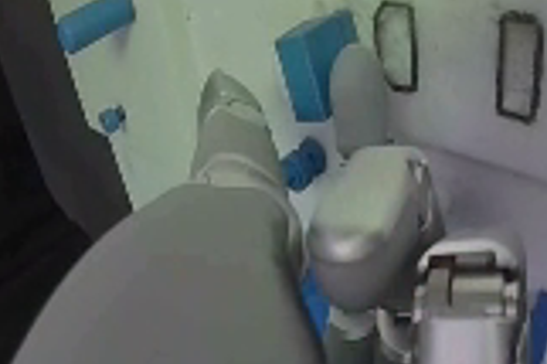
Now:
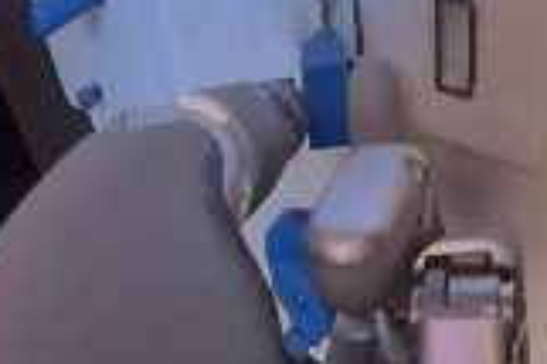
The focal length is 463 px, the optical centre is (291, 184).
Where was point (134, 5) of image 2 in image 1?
[165, 24]
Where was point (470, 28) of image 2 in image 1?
[536, 51]
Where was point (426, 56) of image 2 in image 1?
[487, 78]
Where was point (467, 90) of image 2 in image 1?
[529, 114]
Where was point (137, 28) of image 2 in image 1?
[168, 50]
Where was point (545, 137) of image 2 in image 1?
out of view
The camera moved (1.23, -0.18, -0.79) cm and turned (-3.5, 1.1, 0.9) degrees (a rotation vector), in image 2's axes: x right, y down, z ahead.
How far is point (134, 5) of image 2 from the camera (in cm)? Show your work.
In image 1: (165, 24)
Lens distortion: too large to triangulate
Depth ≈ 21.4 cm
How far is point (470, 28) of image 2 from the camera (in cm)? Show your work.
In image 1: (536, 51)
Lens distortion: too large to triangulate
Depth ≈ 11.3 cm
